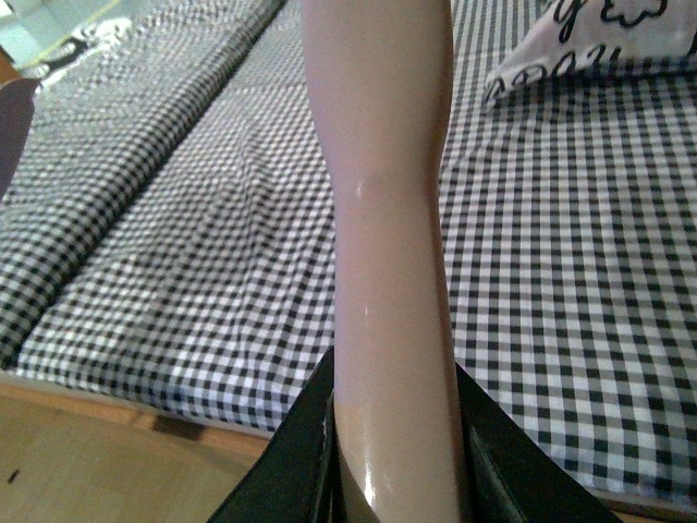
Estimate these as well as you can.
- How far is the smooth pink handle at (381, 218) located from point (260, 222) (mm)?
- From the smooth pink handle at (381, 218) to point (260, 222) it is 590mm.
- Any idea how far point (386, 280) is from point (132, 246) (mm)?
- Point (386, 280) and point (132, 246) are 727mm apart.
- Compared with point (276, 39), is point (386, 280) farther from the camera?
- Nope.
